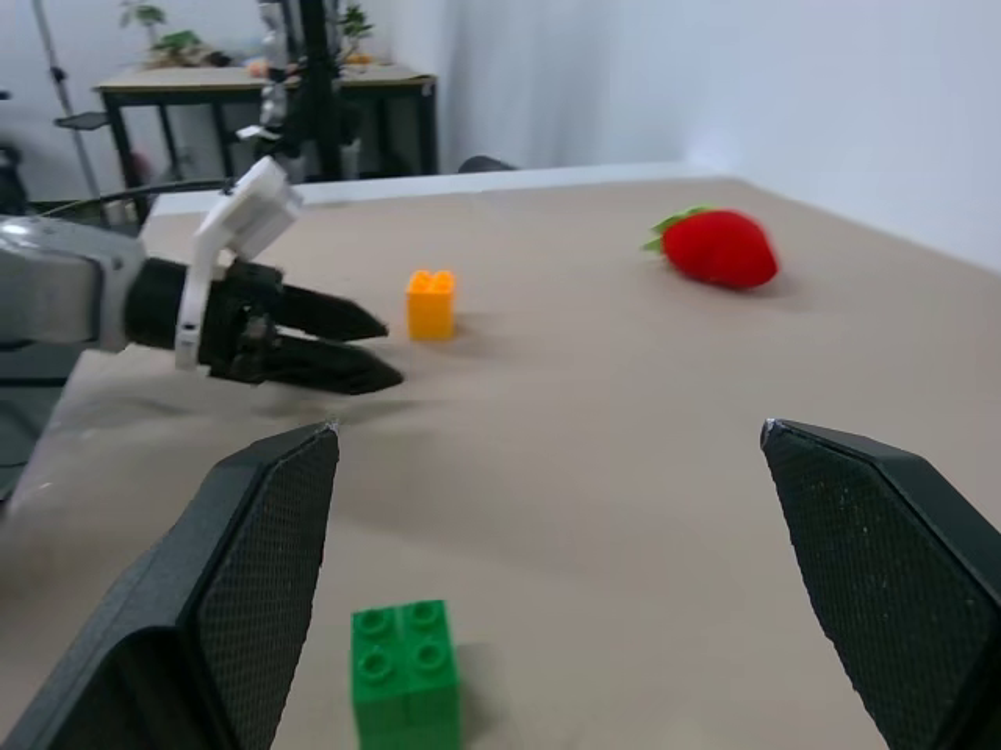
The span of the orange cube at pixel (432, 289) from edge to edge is 0.029 m.
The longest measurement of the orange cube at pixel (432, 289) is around 0.046 m.
